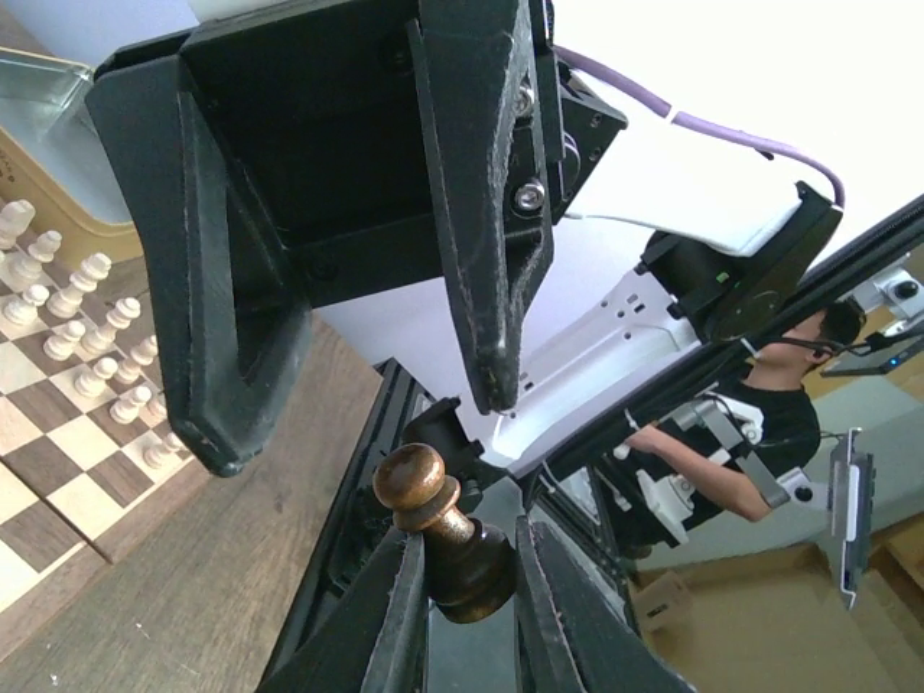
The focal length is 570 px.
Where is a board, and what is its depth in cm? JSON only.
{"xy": [58, 482], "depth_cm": 31.2}
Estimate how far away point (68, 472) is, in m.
0.320
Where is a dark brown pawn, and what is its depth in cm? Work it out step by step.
Pixel: (449, 536)
Opposite edges: (401, 448), (495, 612)
Span in pixels = √((495 - 401)² + (612 - 448)²) = 189 px
Real span ≈ 3.1 cm
Depth = focal length × real span / span in pixels = 570 × 3.1 / 189 = 9.3 cm
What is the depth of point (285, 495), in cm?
48.1
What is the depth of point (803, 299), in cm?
65.7
